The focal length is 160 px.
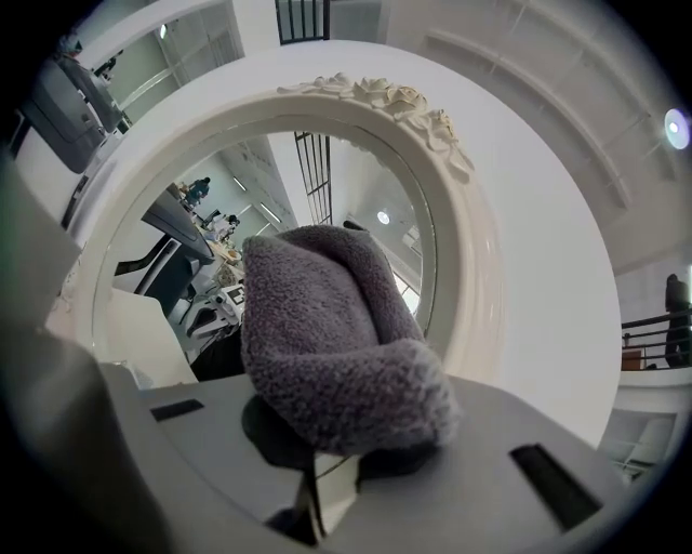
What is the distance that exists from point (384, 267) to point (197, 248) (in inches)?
41.84

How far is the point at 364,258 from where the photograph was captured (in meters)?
0.090

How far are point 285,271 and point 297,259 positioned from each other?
1.0 centimetres

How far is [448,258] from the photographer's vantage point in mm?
109

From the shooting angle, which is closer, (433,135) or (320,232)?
(320,232)

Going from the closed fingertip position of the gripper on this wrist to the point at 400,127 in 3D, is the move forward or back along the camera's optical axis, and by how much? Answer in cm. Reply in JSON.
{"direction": "forward", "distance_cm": 3.1}

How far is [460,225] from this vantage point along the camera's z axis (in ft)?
0.340

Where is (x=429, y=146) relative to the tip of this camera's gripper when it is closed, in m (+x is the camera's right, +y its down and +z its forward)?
(0.086, -0.178, 0.019)

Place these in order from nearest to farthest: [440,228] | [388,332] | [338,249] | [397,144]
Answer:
[388,332]
[338,249]
[440,228]
[397,144]

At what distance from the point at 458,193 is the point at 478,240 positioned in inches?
1.72

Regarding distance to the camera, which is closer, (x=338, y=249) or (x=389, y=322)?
(x=389, y=322)

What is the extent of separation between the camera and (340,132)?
0.191m

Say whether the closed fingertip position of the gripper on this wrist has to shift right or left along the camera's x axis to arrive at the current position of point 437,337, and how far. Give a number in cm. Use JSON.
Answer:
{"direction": "right", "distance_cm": 6.4}

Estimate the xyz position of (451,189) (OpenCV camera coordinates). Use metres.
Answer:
(0.084, -0.070, 0.112)

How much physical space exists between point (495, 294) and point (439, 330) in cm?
4.9

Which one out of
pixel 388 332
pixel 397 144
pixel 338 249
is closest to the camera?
pixel 388 332

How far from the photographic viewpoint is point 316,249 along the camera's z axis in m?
0.095

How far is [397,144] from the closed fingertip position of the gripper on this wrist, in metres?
0.214

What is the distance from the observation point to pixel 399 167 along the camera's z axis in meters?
0.162

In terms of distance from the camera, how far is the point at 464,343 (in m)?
0.082

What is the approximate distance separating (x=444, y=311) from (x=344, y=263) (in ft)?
0.239

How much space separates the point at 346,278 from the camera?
86mm

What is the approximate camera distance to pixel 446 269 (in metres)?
0.109

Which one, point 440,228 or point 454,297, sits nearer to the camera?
point 454,297

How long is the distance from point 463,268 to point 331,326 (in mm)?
91

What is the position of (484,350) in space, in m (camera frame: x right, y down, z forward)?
(0.086, 0.047, 0.080)

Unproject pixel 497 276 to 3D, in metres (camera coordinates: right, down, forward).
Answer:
(0.108, 0.001, 0.095)
